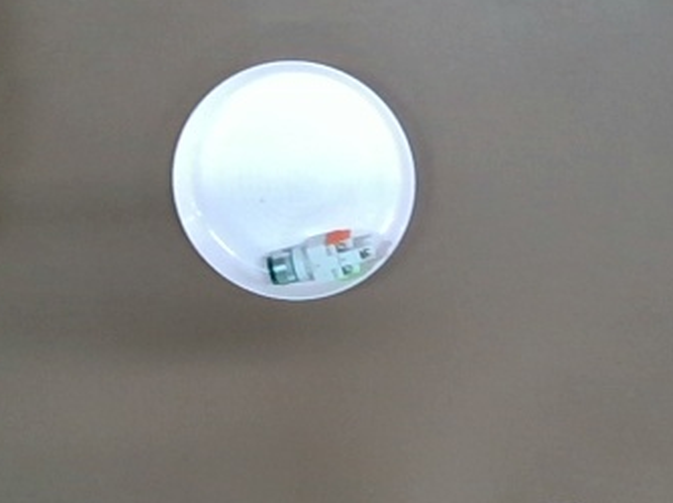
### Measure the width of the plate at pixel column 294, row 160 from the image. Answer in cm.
18.5

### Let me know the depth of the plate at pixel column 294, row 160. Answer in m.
0.608

